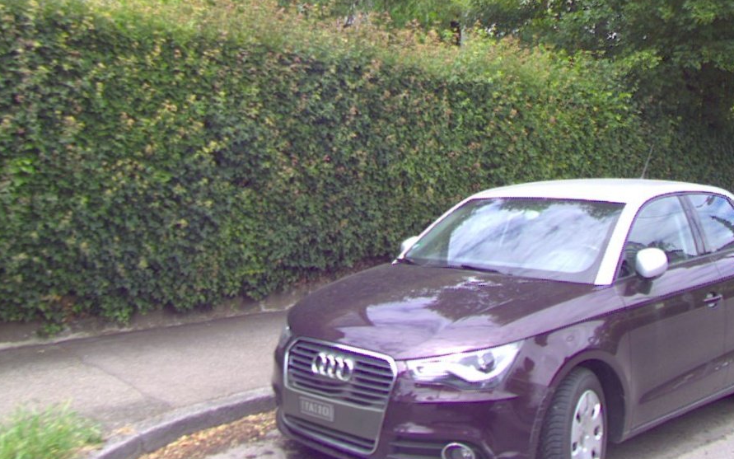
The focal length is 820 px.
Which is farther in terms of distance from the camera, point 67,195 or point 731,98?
point 731,98

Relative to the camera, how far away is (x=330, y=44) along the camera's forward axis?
7152 mm

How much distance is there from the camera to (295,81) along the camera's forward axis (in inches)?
276

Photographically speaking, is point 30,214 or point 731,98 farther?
point 731,98

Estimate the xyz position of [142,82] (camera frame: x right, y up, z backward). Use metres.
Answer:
(-1.68, 1.05, -5.93)

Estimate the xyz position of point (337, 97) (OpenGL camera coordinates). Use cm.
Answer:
(-27, 115, -738)

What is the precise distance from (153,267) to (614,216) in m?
3.50

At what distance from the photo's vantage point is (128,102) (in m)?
5.86

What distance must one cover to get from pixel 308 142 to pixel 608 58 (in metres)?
7.86

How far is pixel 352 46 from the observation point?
25.0 feet

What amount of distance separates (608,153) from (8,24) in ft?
25.5

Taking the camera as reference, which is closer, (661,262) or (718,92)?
(661,262)

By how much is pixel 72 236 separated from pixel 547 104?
19.9 ft

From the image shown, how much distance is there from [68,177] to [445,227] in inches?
104

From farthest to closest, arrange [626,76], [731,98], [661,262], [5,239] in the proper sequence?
1. [731,98]
2. [626,76]
3. [5,239]
4. [661,262]

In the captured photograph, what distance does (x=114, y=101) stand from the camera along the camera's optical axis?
5.78 meters

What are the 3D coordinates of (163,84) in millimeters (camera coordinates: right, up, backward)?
(-1564, 1069, -6105)

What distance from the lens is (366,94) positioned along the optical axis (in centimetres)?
767

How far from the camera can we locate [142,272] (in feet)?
20.4

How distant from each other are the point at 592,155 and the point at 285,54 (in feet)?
16.4

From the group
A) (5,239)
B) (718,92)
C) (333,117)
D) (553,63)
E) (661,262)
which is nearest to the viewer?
(661,262)

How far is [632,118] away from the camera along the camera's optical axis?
436 inches

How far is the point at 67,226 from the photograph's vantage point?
5.60 meters
